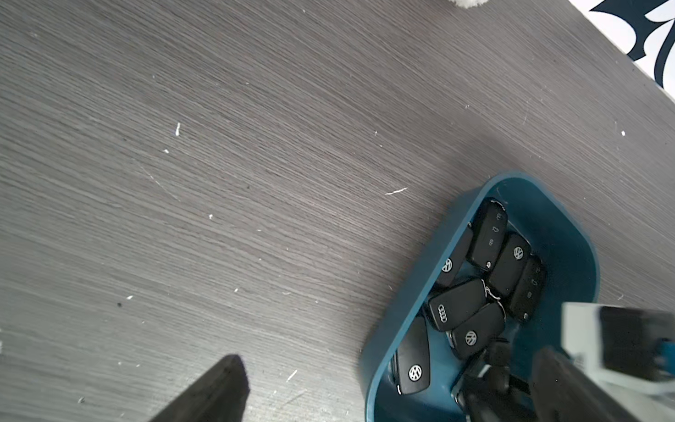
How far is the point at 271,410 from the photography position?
0.266 meters

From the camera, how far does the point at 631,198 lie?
383 millimetres

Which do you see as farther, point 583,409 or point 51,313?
point 51,313

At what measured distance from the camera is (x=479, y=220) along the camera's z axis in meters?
0.294

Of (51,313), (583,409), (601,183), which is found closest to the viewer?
(583,409)

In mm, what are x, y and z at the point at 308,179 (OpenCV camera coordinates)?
(-24, -27, 279)

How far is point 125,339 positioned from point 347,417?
18.2 cm

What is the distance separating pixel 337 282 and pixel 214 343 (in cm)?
10.3

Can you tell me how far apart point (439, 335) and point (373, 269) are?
94mm

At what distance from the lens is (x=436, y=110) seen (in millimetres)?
312

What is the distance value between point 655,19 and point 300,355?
606 mm

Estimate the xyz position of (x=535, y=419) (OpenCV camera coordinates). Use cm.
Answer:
(11.3, 11.1, 16.4)

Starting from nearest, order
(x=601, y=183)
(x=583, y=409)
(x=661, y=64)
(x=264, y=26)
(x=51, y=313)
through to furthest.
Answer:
(x=583, y=409) < (x=51, y=313) < (x=264, y=26) < (x=601, y=183) < (x=661, y=64)

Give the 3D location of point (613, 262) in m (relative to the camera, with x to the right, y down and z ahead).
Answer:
(0.373, 0.065, 0.367)

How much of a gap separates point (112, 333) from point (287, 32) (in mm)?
258

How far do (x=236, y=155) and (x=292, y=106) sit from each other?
0.062 meters

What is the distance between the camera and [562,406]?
7.3cm

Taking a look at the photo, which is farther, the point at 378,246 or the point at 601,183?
the point at 601,183

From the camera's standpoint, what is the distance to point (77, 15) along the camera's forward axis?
0.250 meters

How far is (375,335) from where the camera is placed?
10.78 inches

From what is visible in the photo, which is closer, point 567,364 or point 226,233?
point 567,364

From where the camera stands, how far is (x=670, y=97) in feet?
1.404

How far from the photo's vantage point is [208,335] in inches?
10.17
